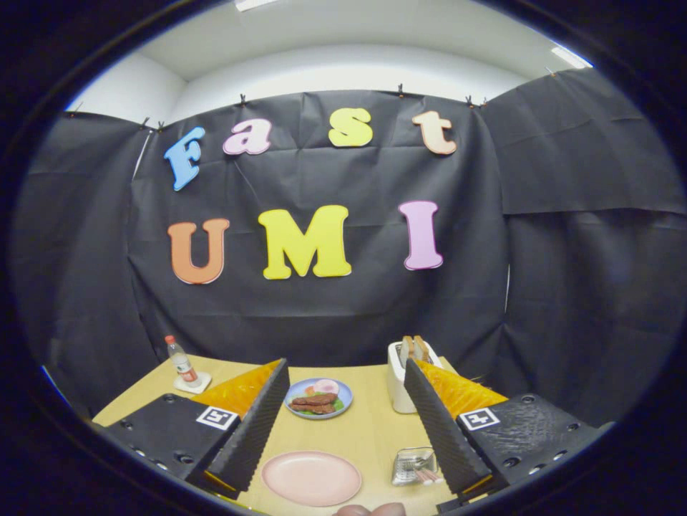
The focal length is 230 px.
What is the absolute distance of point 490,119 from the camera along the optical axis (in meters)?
0.738

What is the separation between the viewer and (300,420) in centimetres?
45.2

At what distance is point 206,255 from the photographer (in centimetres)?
83.4

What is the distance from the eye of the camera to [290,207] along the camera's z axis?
2.804 ft

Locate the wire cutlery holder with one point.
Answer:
(414, 466)

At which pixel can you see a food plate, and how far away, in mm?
[318,398], 529 mm

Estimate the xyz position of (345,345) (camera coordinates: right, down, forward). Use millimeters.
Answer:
(4, 392, 852)

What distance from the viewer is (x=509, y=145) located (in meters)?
0.687

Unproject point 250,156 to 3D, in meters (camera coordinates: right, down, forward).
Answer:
(-0.406, -0.499, 0.841)

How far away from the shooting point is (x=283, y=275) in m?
0.851

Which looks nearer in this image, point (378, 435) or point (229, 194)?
point (378, 435)

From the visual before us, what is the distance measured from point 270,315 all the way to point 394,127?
42.03 inches

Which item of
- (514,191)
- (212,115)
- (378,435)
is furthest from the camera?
(212,115)

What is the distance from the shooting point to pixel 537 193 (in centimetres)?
61.9

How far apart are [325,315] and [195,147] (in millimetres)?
1101

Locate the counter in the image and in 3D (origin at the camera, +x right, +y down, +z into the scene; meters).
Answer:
(369, 430), at (0.057, 0.487, 0.408)

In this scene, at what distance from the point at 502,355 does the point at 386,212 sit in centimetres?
95.6

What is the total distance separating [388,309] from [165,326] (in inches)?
40.56

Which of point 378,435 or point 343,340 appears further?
point 343,340

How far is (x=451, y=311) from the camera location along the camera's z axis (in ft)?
2.849
